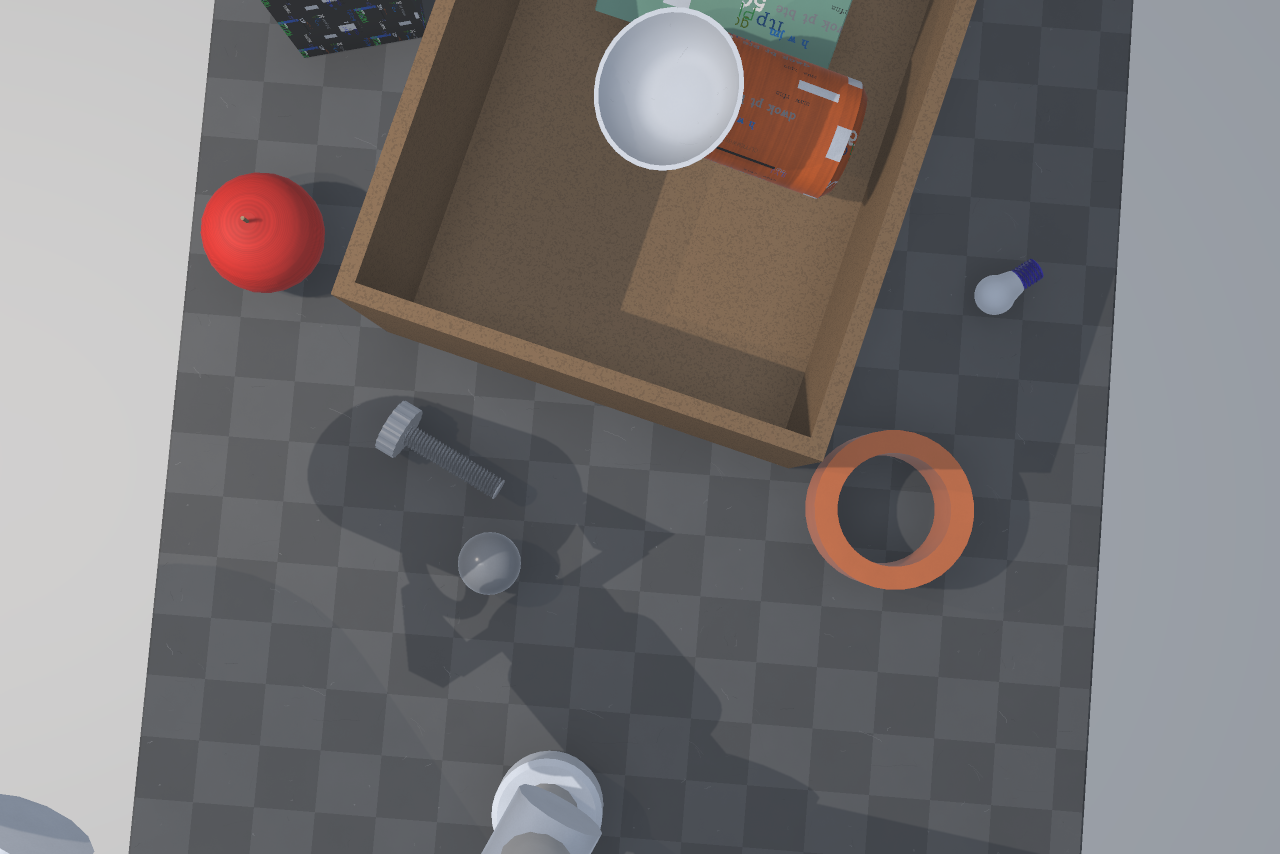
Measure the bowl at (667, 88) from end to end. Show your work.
Physical span ≈ 9.5 cm
Endpoints: (611, 145), (725, 31)
Span in pixels = sqrt((725 - 611)^2 + (145 - 31)^2) = 161 px
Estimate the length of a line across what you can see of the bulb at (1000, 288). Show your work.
Physical span ≈ 5.1 cm
Endpoints: (980, 308), (1032, 259)
Span in pixels = sqrt((1032 - 980)^2 + (308 - 259)^2) = 71 px
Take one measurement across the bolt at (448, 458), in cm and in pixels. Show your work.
Physical span ≈ 8.9 cm
Endpoints: (386, 421), (500, 489)
Span in pixels = sqrt((500 - 386)^2 + (489 - 421)^2) = 133 px
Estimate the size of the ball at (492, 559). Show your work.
Physical span ≈ 4.1 cm
Endpoints: (467, 585), (511, 541)
Span in pixels = sqrt((511 - 467)^2 + (585 - 541)^2) = 62 px
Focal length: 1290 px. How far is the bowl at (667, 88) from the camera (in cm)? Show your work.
Distance from the camera = focal length * physical span / span in pixels = 1290 * 9.5 / 161 = 76.1 cm
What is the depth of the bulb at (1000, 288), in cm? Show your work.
Distance from the camera = focal length * physical span / span in pixels = 1290 * 5.1 / 71 = 92.7 cm
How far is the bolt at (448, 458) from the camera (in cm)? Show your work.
Distance from the camera = focal length * physical span / span in pixels = 1290 * 8.9 / 133 = 86.3 cm
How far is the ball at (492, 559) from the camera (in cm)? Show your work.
Distance from the camera = focal length * physical span / span in pixels = 1290 * 4.1 / 62 = 85.3 cm
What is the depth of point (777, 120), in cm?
80.6
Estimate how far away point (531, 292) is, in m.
0.91
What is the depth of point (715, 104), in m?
0.78
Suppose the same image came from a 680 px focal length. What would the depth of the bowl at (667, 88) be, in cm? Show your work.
Distance from the camera = focal length * physical span / span in pixels = 680 * 9.5 / 161 = 40.1 cm
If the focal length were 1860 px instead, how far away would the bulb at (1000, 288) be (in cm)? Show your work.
Distance from the camera = focal length * physical span / span in pixels = 1860 * 5.1 / 71 = 133.6 cm
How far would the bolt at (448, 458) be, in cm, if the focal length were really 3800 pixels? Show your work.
Distance from the camera = focal length * physical span / span in pixels = 3800 * 8.9 / 133 = 254.3 cm
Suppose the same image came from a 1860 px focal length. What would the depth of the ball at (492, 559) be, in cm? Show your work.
Distance from the camera = focal length * physical span / span in pixels = 1860 * 4.1 / 62 = 123.0 cm
